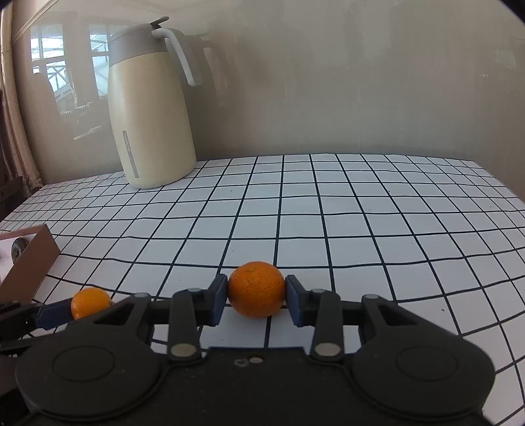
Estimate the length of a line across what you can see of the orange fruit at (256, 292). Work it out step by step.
Actual span ≈ 3.3 cm
Edge pixels: (256, 261), (256, 318)
Apparent span = 318 - 261 = 57 px
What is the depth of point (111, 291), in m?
0.193
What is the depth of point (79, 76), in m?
0.391
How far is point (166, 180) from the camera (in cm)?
36.9
